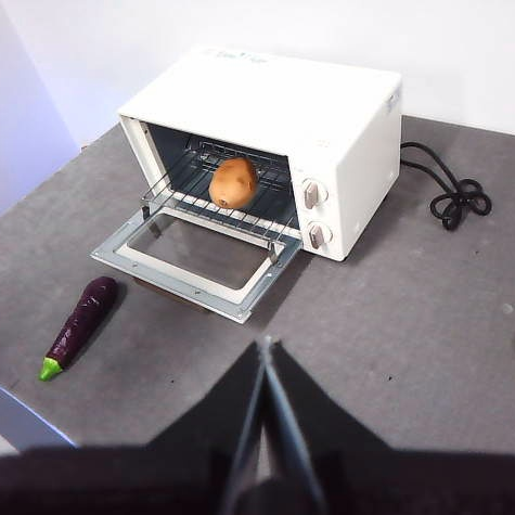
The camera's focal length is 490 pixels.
I want to know how far the open door is from the camera. (Unit: meters) Just the number. Answer: 0.781
I want to know how far the table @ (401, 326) is from the camera. (Unit: meters) Just the number. Answer: 0.642
I want to know how far the purple eggplant is from the camera. (Unit: meters) Just the number. Answer: 0.690
I want to know how far the oven is from the camera. (Unit: meters) Just the number. Answer: 0.678
